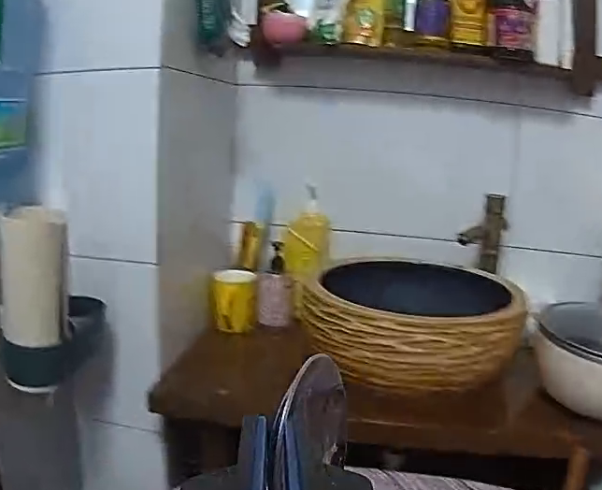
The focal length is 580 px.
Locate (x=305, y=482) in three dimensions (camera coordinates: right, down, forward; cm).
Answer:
(0.1, 4.0, 9.2)

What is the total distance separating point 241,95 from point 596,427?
92.9 centimetres

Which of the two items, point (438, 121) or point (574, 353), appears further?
point (438, 121)

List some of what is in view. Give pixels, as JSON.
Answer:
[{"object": "spoon", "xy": [317, 409]}]

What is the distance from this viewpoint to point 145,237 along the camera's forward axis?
0.853 metres

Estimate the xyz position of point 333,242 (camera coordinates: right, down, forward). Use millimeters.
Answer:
(68, -5, 1214)

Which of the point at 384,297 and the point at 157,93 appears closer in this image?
the point at 157,93

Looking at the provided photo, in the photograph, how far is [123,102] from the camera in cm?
81.4

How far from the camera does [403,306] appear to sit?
109.3 centimetres

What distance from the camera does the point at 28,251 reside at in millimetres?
645

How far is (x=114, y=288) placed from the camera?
0.877 metres

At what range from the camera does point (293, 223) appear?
115.4 cm

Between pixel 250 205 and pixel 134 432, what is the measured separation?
533mm

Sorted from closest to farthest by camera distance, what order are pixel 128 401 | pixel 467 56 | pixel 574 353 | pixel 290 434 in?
1. pixel 290 434
2. pixel 574 353
3. pixel 128 401
4. pixel 467 56

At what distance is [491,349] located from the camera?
2.652 ft

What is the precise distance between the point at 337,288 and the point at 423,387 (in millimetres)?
282

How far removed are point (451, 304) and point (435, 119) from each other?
1.236ft

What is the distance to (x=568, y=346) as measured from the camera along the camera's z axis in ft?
2.530
